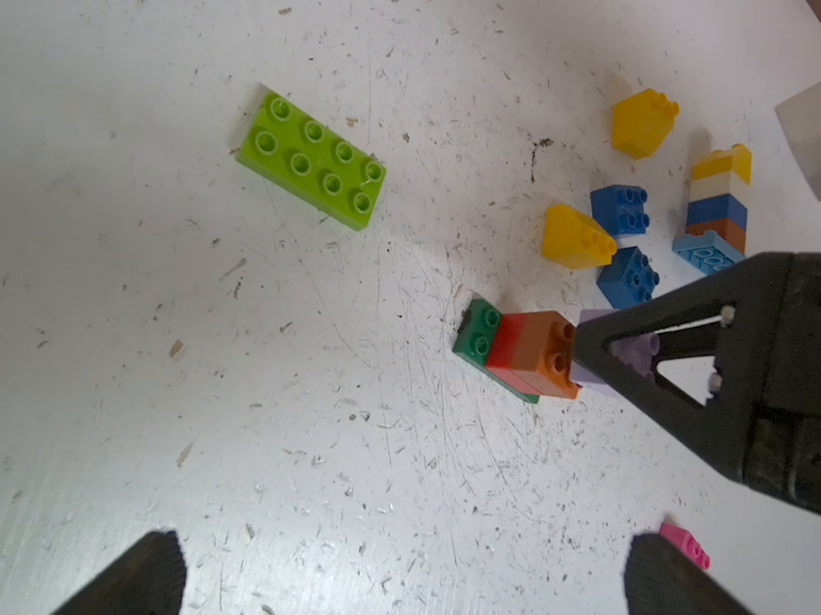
> If the brown lego brick near (734, 235) were moved to exactly where the lime oblong brick near (294, 152) is, would it look smaller in the photo?
no
> After a horizontal mirror of the image, is the lime oblong brick near (294, 152) found to the right or left of the yellow brick near (579, 243)?
right
> Suppose the lime oblong brick near (294, 152) slid a tiny bit right within the picture. Would its on-screen distance from the yellow brick near (579, 243) grow?
no
> Does `assert z(the lime oblong brick near (294, 152)) <= z(the brown lego brick near (734, 235))` pass, with z the distance along the camera's optical axis?
yes
